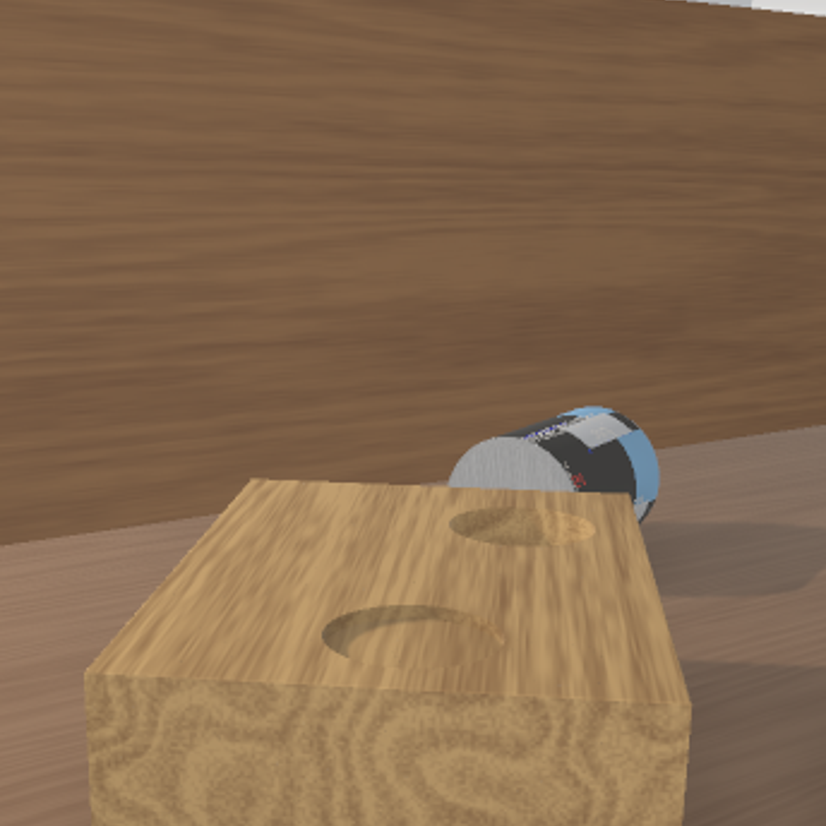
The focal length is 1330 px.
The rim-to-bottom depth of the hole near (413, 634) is 0.004 meters.
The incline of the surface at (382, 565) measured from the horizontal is 0 degrees.
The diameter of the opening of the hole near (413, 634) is 0.052 meters.
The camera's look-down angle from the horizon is 11 degrees.
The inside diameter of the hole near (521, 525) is 0.054 meters.
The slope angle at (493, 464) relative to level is 90 degrees.
